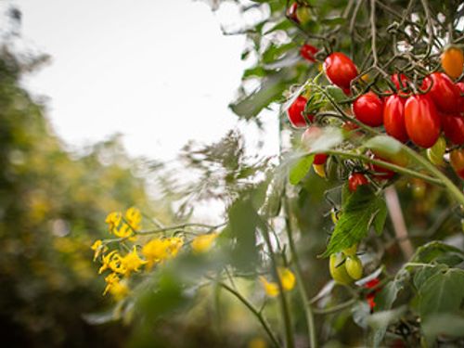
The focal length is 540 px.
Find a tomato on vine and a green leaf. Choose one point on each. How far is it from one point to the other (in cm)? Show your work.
Tomato on vine: at (422, 121), depth ~ 38.7 cm
Green leaf: at (354, 220), depth ~ 42.0 cm
Gap in the image plane ~ 8.7 cm
Depth gap = 42.0 - 38.7 = 3.3 cm
Distance = sqrt(gap in the image plane**2 + depth gap**2) = sqrt(8.7**2 + 3.3**2) = 9.3 cm
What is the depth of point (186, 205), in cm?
49.8
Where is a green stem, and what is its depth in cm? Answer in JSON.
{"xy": [387, 166], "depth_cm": 37.7}
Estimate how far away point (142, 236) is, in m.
0.521
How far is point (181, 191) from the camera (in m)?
0.490
